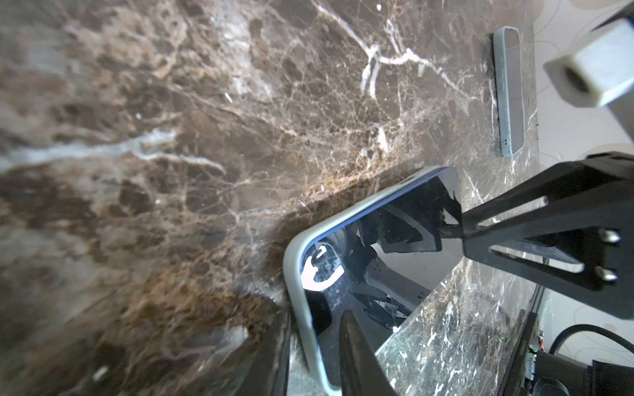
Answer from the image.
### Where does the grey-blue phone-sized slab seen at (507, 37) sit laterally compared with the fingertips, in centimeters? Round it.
Right by 24 centimeters.

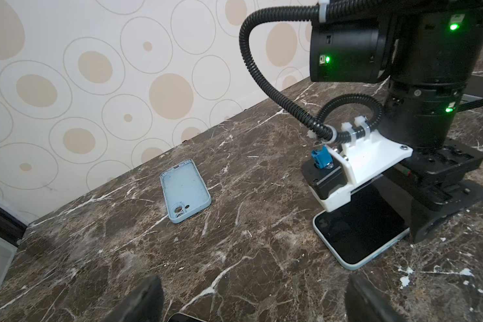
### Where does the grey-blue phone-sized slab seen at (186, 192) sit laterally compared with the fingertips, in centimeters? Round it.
Left by 12 centimeters.

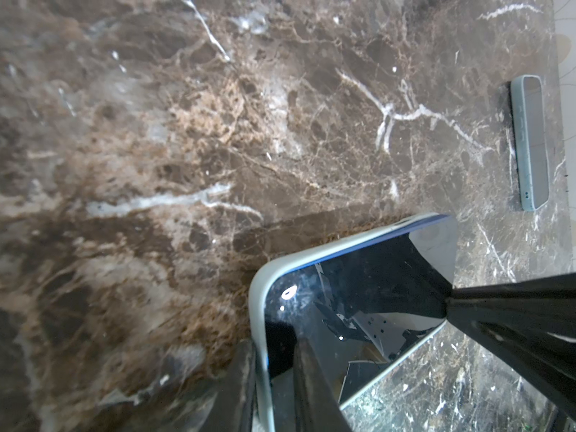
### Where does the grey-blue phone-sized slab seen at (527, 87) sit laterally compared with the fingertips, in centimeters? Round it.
Right by 30 centimeters.

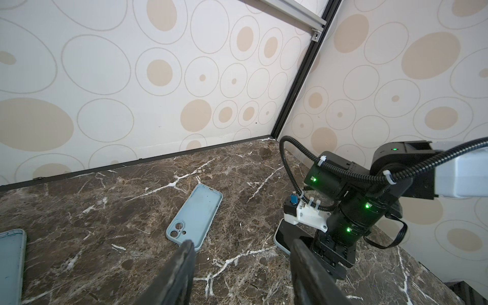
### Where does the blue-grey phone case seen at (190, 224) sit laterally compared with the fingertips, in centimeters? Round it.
Left by 11 centimeters.

